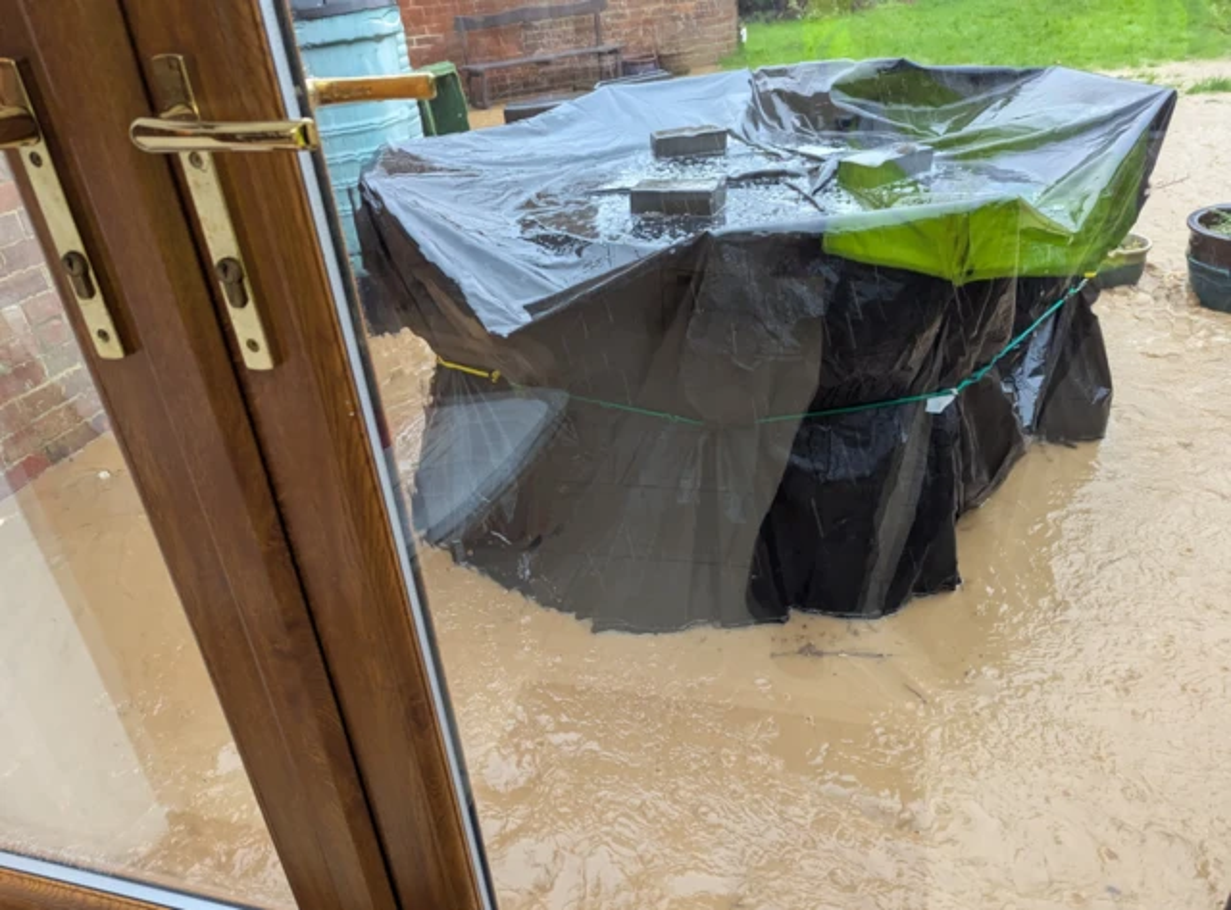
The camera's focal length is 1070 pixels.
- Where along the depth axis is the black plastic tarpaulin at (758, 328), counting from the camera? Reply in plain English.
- The picture puts the black plastic tarpaulin at (758, 328) at a depth of 2.12 metres.
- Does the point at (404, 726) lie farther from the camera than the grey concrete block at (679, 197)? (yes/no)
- No
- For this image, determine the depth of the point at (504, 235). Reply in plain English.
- The camera is separated from the point at (504, 235) by 2.35 metres.
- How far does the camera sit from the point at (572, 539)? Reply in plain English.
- The point at (572, 539) appears at a camera distance of 2.46 metres.
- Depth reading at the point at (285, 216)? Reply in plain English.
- The range from the camera to the point at (285, 216) is 1.05 metres.
